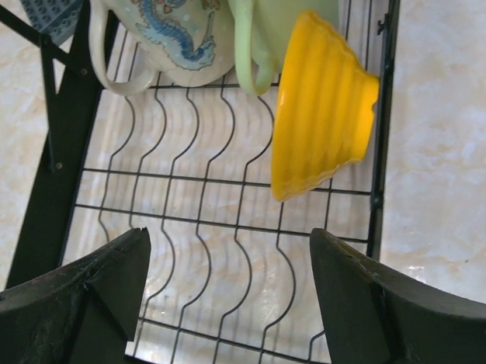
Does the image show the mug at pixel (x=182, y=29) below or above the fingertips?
Above.
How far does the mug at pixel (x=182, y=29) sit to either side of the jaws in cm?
3.6 centimetres left.
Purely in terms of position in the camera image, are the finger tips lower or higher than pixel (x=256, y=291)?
Higher.
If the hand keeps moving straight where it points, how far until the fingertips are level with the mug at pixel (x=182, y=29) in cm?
Approximately 17.1 centimetres.
